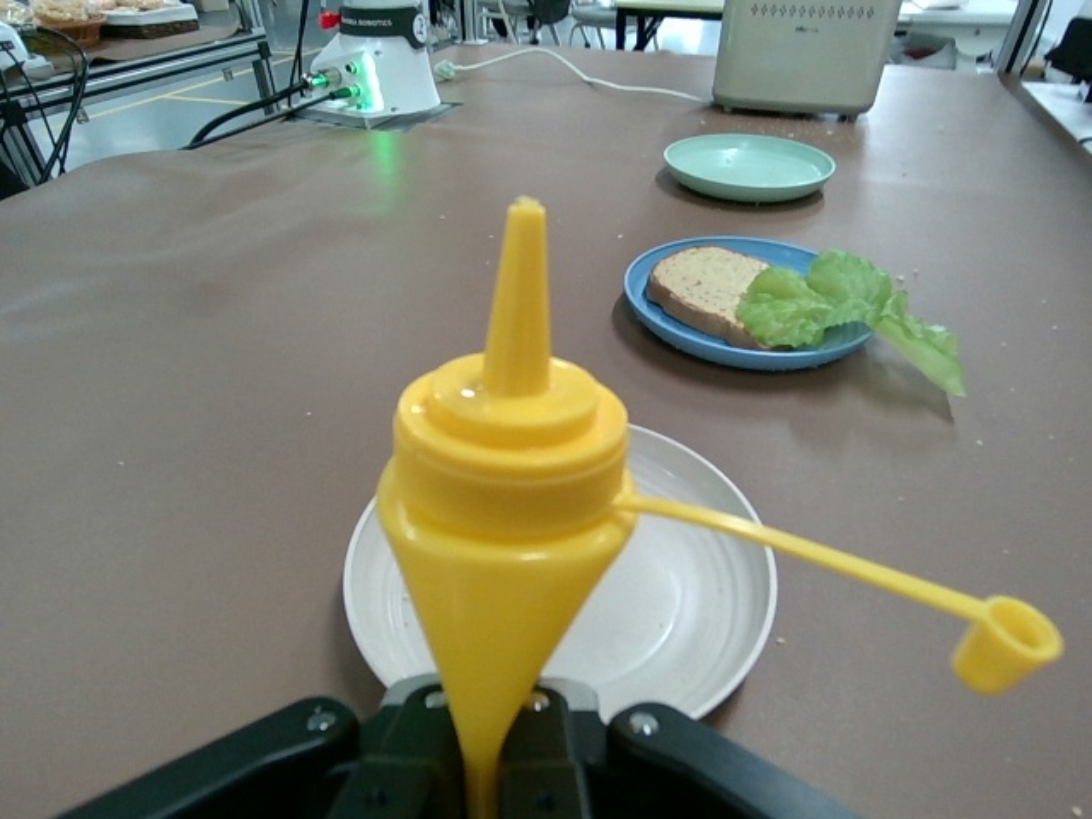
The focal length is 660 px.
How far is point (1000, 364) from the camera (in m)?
0.49
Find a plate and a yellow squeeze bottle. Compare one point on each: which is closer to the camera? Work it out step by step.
Plate: pixel (673, 627), depth ≈ 30.0 cm
Yellow squeeze bottle: pixel (502, 482), depth ≈ 9.3 cm
Compare the depths: 9.3 < 30.0
Answer: yellow squeeze bottle
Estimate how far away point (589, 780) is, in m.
0.10
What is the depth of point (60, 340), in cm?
50.6
